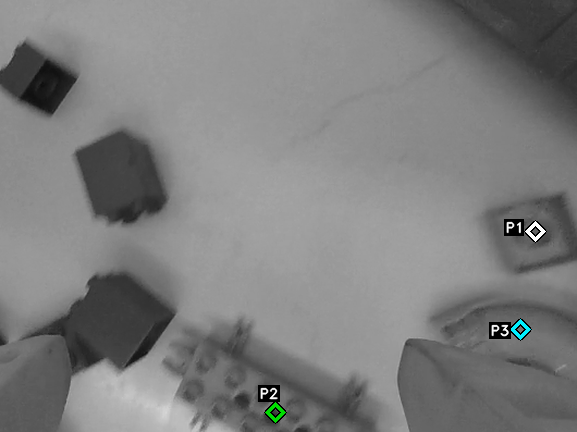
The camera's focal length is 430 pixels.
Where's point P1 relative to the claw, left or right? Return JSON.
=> {"answer": "right"}
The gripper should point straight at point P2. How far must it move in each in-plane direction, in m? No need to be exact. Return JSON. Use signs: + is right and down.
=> {"right_m": 0.02, "down_m": 0.11}
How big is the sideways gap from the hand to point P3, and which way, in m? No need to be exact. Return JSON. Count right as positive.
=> {"right_m": 0.13}
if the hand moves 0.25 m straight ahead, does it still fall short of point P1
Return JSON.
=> {"answer": false}
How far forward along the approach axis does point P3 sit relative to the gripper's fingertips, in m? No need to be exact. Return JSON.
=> {"answer_m": 0.08}
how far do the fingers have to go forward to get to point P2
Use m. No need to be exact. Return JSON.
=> {"answer_m": 0.07}
